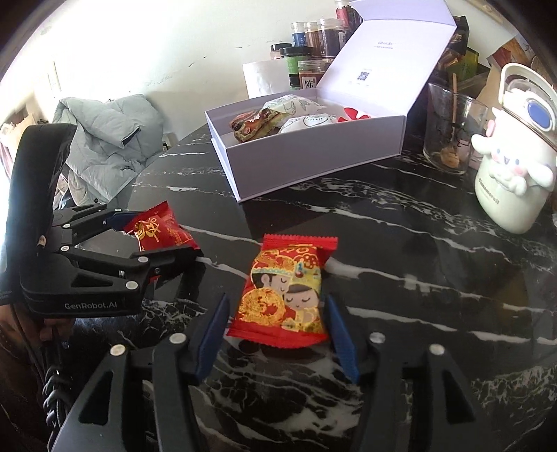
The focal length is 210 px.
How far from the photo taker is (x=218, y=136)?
204mm

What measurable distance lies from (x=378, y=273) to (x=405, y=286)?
0.072 feet

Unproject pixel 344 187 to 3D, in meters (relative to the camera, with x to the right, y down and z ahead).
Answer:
(0.068, -0.054, 0.204)

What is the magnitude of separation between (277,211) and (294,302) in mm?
101

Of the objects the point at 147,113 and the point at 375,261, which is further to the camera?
the point at 147,113

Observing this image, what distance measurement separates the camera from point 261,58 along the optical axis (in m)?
0.47

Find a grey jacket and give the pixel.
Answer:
(104, 139)

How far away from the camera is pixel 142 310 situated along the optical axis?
0.458 feet

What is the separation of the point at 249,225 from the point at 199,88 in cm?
73.8

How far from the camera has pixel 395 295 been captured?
12.3 centimetres

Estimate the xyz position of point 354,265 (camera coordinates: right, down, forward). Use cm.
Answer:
(5.5, 1.7, 14.4)

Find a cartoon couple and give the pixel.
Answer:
(289, 288)

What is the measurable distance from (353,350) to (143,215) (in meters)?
0.20

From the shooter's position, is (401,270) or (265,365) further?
(401,270)

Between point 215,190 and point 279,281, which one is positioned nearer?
point 279,281

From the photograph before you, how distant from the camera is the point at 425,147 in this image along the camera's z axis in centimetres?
22.4

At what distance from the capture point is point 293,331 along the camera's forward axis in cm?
10.3

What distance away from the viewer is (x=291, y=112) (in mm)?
285

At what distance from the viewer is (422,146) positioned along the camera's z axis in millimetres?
256
